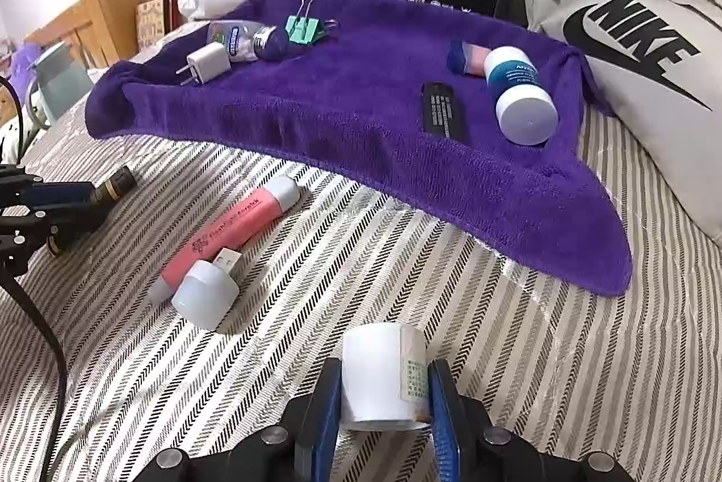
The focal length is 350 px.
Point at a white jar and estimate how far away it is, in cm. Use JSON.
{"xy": [381, 382], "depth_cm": 9.8}
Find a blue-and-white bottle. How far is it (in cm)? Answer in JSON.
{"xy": [521, 92], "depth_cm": 16.3}
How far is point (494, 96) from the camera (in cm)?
18.7
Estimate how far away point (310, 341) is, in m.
0.133
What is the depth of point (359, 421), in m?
0.095
